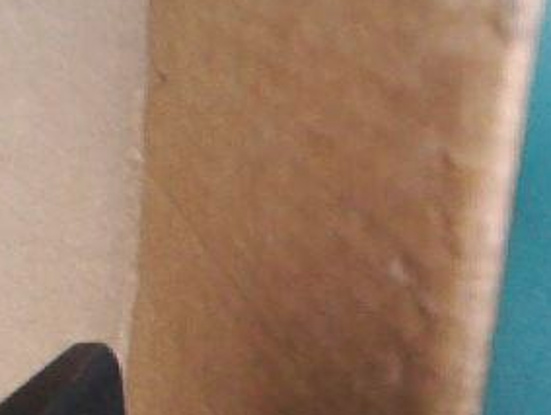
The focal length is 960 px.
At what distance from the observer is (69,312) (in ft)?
0.68

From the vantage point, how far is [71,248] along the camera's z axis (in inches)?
8.05

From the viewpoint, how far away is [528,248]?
18.4cm

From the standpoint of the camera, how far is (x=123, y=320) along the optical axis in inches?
8.10

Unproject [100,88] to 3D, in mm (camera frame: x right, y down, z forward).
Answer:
(-35, -24, 193)

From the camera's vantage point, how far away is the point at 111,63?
0.628 ft

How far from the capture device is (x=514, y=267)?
18.6 cm

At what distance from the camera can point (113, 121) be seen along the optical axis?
19.5 centimetres

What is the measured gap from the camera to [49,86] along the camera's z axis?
19.6 centimetres

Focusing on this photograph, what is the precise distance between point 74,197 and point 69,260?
1.4 cm

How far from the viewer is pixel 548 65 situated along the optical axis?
17.4cm

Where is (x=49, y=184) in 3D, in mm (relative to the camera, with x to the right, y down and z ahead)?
(-46, -5, 201)

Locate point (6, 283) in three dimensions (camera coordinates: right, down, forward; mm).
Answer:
(-56, 16, 210)
